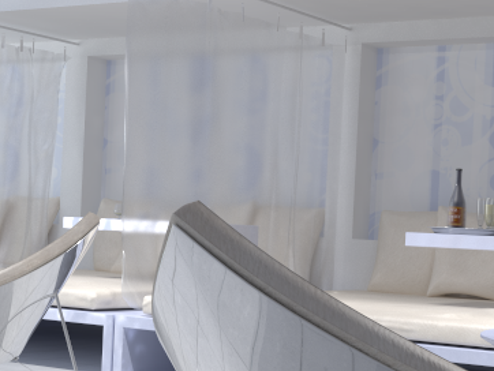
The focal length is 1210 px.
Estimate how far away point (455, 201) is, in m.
5.81
